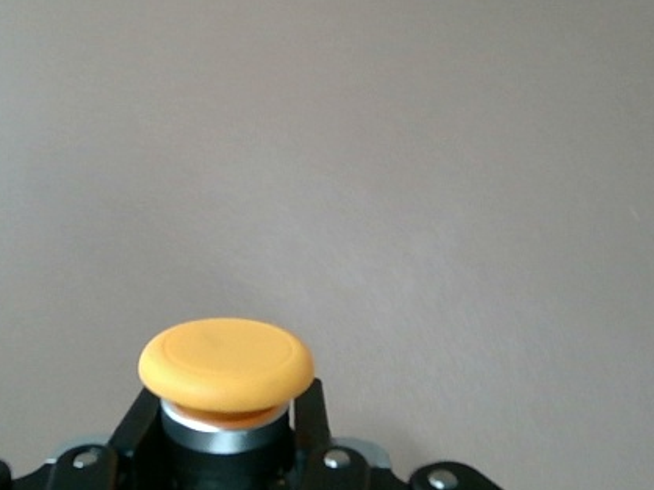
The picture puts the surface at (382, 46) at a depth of 32.1 centimetres.
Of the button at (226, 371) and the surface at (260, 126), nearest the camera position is the button at (226, 371).
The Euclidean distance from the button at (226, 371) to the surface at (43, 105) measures 32.7 centimetres.
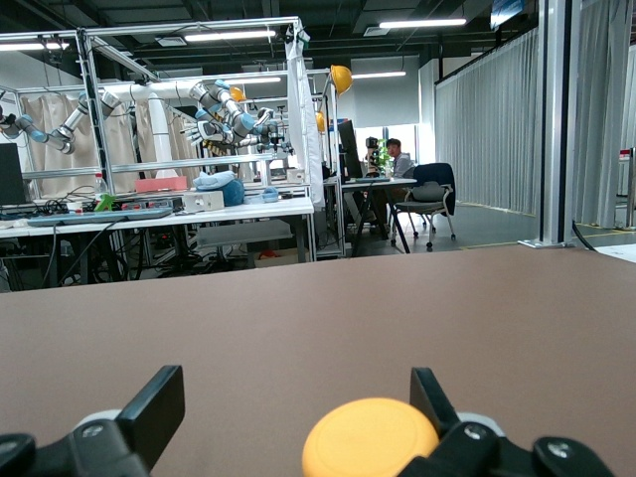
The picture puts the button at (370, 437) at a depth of 11.4 centimetres.
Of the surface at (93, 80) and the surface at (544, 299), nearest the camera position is the surface at (544, 299).
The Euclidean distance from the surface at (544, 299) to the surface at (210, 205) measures 172.2 centimetres.
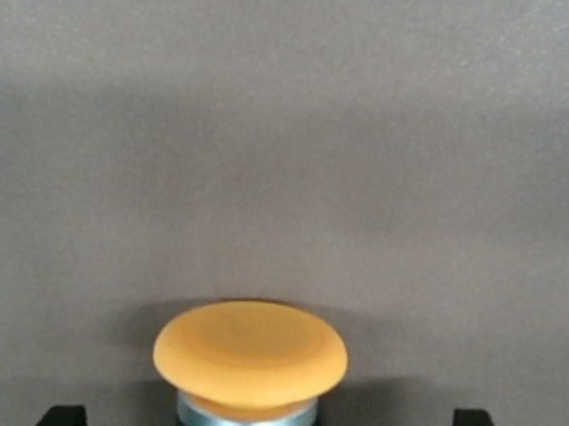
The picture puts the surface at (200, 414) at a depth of 13.7 centimetres.
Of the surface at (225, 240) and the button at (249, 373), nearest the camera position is the button at (249, 373).
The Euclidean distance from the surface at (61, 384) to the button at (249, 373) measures 5.5 centimetres.
